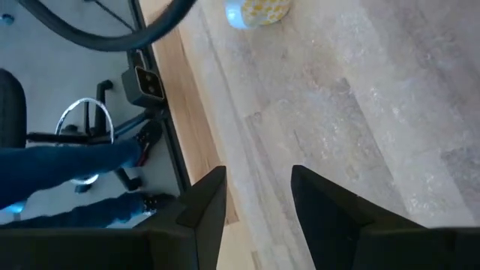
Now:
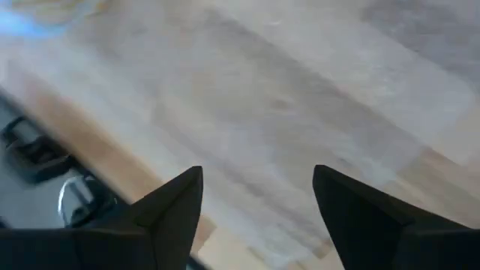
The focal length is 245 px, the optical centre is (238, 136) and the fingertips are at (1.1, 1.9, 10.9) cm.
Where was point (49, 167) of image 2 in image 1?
[148, 98]
